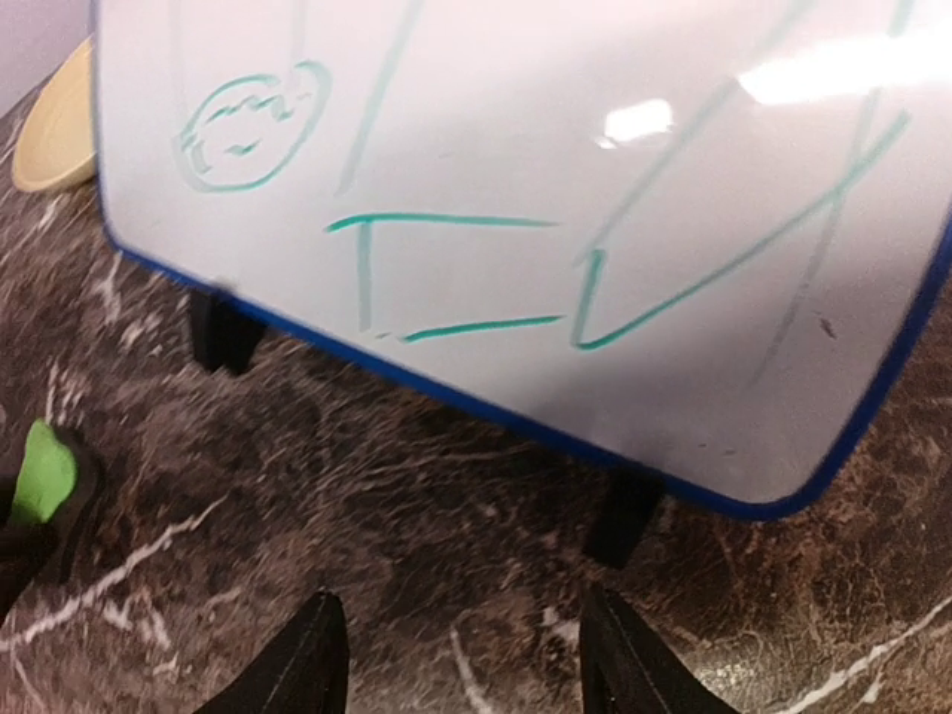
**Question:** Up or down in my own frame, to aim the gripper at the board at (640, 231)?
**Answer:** up

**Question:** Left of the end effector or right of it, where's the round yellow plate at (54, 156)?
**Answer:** left

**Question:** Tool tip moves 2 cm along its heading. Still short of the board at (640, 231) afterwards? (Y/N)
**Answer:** Y

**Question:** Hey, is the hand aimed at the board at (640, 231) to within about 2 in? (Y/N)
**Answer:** N

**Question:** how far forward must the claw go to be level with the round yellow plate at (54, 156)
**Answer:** about 236 mm

